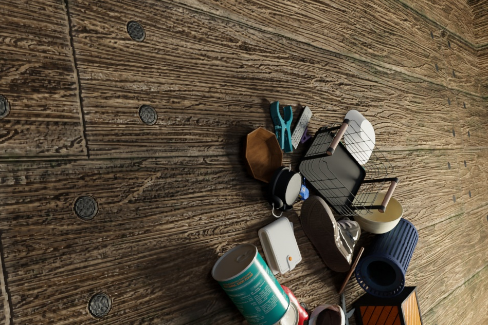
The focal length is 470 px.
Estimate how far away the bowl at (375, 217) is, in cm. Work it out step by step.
Edge pixels: (363, 230), (396, 200)
Real size across the line of sight ≈ 13.2 cm
Apparent size = √((396 − 363)² + (230 − 200)²) = 45 px
Depth = focal length × real size / apparent size = 470 × 13.2 / 45 = 137.9 cm
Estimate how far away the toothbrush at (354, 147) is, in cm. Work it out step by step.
Edge pixels: (330, 145), (369, 145)
Real size across the line of sight ≈ 11.6 cm
Apparent size = 369 − 330 = 39 px
Depth = focal length × real size / apparent size = 470 × 11.6 / 39 = 139.8 cm
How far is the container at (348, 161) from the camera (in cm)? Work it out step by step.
Edge pixels: (322, 127), (372, 212)
Real size across the line of sight ≈ 25.7 cm
Apparent size = √((372 − 322)² + (212 − 127)²) = 99 px
Depth = focal length × real size / apparent size = 470 × 25.7 / 99 = 122.0 cm
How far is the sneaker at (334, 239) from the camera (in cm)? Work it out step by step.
Edge pixels: (299, 215), (353, 252)
Real size across the line of sight ≈ 16.9 cm
Apparent size = √((353 − 299)² + (252 − 215)²) = 65 px
Depth = focal length × real size / apparent size = 470 × 16.9 / 65 = 122.2 cm
